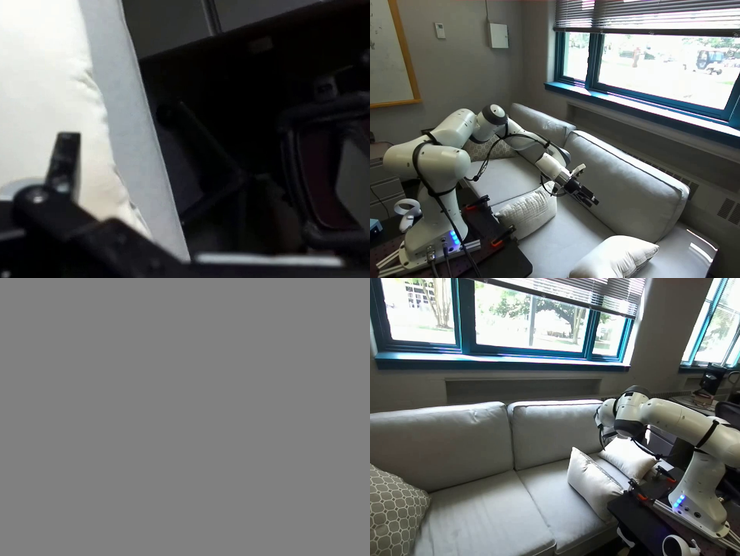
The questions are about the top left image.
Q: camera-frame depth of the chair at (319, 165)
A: Approximately 1.551 m.
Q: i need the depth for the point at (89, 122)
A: Approximately 0.413 m.
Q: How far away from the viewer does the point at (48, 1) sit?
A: Approximately 0.414 m.
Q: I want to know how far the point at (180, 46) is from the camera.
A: Approximately 1.569 m.
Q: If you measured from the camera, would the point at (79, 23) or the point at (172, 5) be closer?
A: The point at (79, 23).
